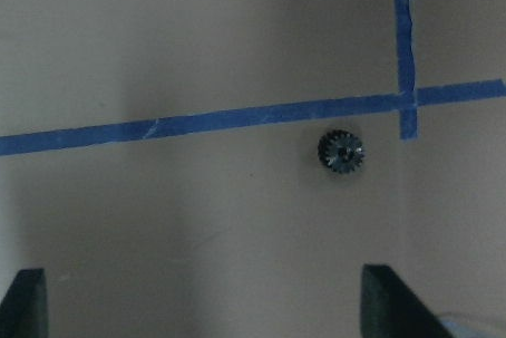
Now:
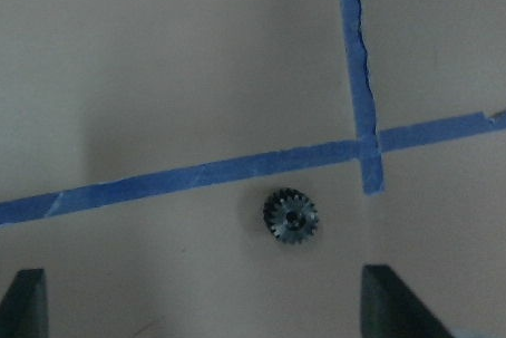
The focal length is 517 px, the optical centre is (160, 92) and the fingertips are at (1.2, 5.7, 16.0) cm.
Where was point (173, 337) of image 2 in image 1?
[237, 244]
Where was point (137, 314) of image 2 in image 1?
[209, 223]
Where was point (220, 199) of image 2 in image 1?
[283, 134]
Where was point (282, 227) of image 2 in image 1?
[334, 160]
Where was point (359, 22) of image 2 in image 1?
out of view
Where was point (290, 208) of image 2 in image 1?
[341, 144]
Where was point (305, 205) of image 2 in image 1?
[354, 143]
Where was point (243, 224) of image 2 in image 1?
[301, 156]
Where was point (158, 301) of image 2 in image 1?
[227, 214]
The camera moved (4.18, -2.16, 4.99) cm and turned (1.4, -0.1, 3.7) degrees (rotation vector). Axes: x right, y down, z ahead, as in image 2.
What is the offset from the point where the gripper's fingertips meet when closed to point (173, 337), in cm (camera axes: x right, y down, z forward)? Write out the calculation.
Match in image 1: (237, 244)
Lens distortion: small
Corrected for the turn = (237, 244) rotated by (-1.4, 0.1, -3.7) degrees = (249, 252)
Disparity in y = 252 - 337 = -85 px
Pixels from centre = 252 - 92 = 160 px
Depth = (focal length * move down - pixels from centre * move ahead) / disparity = (517 * (-2.16) - 160 * 4.99) / (-85) = (-1116.72 - 798.4) / (-85) = -1915.12 / (-85) = 22.5 cm
Right of the camera = (x - centre x) * depth / focal length = (173 - 160) * 22.5 / 517 = 0.6 cm
Down from the camera = (y - centre y) * depth / focal length = (337 - 92) * 22.5 / 517 = 10.7 cm
Offset = (right, down, depth) - fingertips = (0.6, 10.7, 22.5) - (1.2, 5.7, 16.0) = (-0.6, 5.0, 6.5) cm
Between the fingers? no
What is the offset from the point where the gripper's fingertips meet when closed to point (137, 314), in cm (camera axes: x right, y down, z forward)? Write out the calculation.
Match in image 1: (209, 223)
Lens distortion: small
Corrected for the turn = (209, 223) rotated by (-1.4, 0.1, -3.7) degrees = (219, 233)
Disparity in x = 219 - 137 = 82 px
Pixels from centre = 219 - 160 = 59 px
Depth = (focal length * move right - pixels from centre * move ahead) / disparity = (517 * 4.18 - 59 * 4.99) / 82 = (2161.06 - 294.41) / 82 = 1866.65 / 82 = 22.8 cm
Right of the camera = (x - centre x) * depth / focal length = (137 - 160) * 22.8 / 517 = -1.0 cm
Down from the camera = (y - centre y) * depth / focal length = (314 - 92) * 22.8 / 517 = 9.8 cm
Offset = (right, down, depth) - fingertips = (-1.0, 9.8, 22.8) - (1.2, 5.7, 16.0) = (-2.2, 4.1, 6.8) cm
Between the fingers? no
